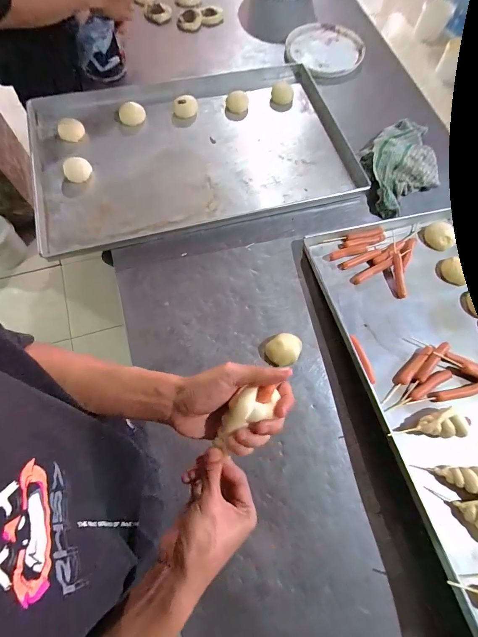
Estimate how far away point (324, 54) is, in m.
0.886
